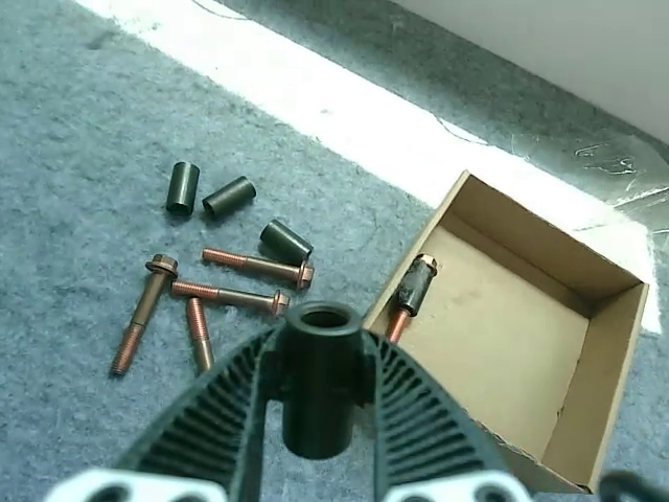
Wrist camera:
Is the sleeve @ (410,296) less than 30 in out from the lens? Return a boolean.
True
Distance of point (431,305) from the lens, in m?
Somewhere near 0.334 m.
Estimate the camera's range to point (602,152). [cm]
It's 44.5 cm away.
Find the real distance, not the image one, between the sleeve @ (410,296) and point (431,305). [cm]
The distance is about 3.1 cm.
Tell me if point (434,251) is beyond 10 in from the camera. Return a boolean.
True
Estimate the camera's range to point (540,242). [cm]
It's roughly 34.6 cm from the lens.
